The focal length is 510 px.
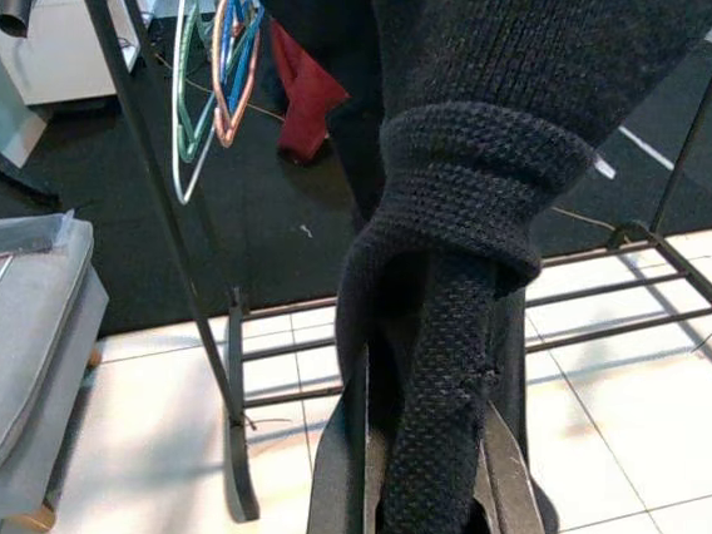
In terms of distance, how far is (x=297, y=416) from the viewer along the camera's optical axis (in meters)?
1.06

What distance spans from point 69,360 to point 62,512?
286mm

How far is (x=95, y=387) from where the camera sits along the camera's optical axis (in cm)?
112.8

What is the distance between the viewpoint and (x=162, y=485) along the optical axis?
0.96 metres

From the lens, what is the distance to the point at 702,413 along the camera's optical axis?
3.282 feet

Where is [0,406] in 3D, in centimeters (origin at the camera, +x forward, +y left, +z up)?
(72.6, 50.2, -19.8)

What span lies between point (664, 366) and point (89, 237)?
1.22 metres

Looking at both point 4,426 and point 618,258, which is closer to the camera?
point 4,426

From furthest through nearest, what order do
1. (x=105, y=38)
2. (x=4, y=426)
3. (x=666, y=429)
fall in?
(x=666, y=429)
(x=4, y=426)
(x=105, y=38)

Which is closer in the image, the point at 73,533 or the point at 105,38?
the point at 105,38

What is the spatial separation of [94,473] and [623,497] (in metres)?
0.99

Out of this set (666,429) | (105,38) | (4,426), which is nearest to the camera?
(105,38)

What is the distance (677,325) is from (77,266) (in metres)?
1.28

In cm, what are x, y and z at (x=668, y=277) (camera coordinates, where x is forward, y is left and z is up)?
(112.1, -70.1, -2.4)

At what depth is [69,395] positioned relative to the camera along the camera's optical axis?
88.0 centimetres

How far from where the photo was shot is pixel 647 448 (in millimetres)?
954

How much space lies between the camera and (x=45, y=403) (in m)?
0.81

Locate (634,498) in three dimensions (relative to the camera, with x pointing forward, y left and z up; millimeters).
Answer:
(893, -501, -416)

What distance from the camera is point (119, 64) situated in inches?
20.96

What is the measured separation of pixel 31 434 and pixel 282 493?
42.3cm

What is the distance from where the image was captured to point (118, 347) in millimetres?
1205

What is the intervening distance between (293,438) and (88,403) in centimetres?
46.0

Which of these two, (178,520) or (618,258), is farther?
(618,258)
